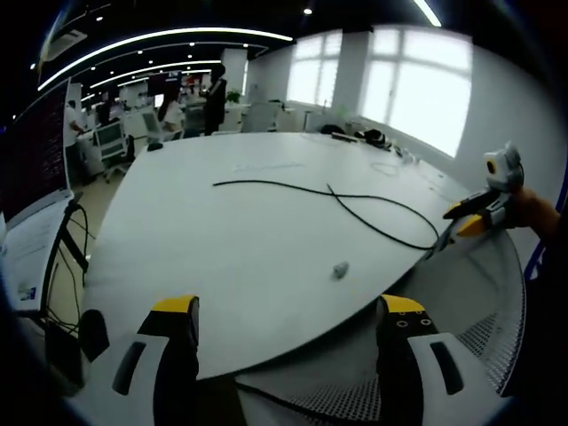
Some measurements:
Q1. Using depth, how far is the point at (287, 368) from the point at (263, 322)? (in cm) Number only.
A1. 8.0

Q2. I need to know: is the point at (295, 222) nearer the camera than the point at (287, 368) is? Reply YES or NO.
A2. NO

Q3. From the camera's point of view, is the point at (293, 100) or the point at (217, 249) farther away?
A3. point at (293, 100)

